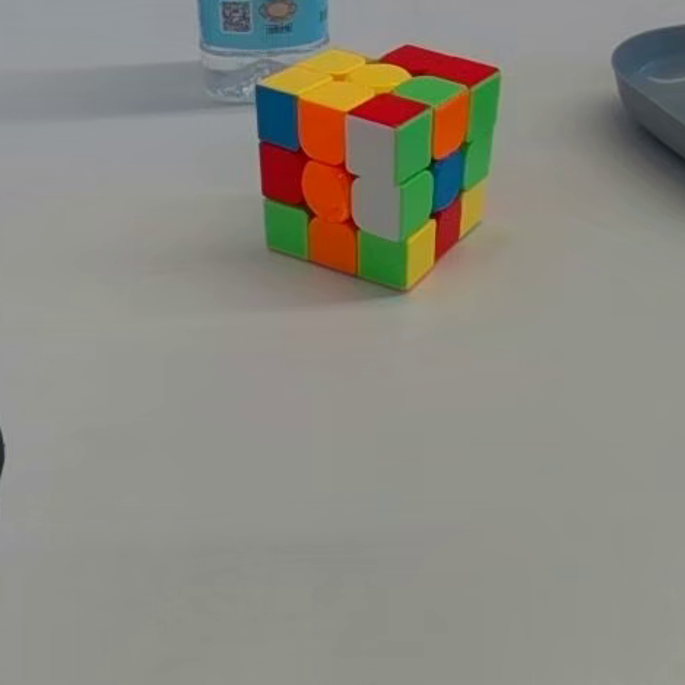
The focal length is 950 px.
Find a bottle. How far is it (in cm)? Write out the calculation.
Pixel: (241, 37)
Endpoints: (199, 16), (326, 16)
Size in the image = 326 − 199 = 127 px
Physical size ≈ 5.4 cm
Distance = focal length × physical size ÷ size in the image = 950 × 5.4 ÷ 127 = 40.4 cm
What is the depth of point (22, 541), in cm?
23.3
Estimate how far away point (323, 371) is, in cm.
27.8
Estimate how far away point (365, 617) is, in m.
0.212
